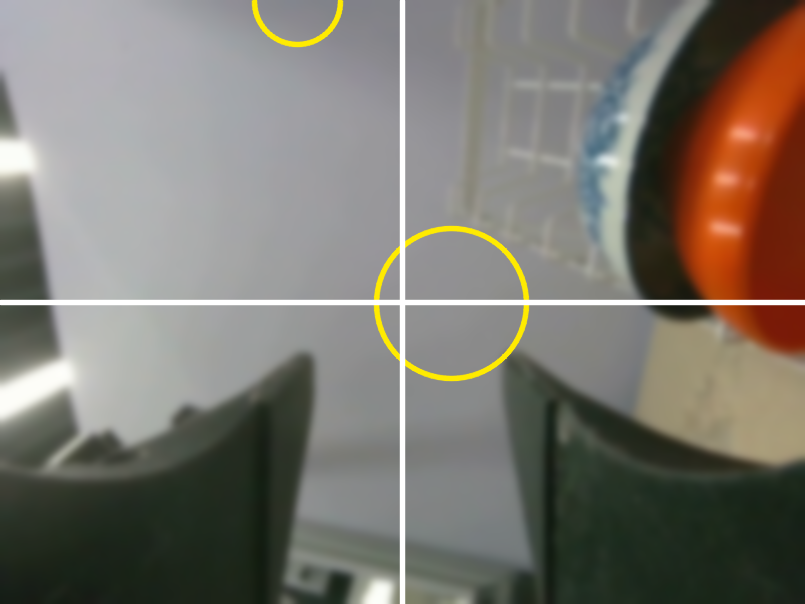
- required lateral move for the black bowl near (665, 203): right
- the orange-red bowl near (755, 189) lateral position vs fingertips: right 0.086 meters
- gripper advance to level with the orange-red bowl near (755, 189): 0.017 meters
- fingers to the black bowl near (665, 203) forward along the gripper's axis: 0.039 meters
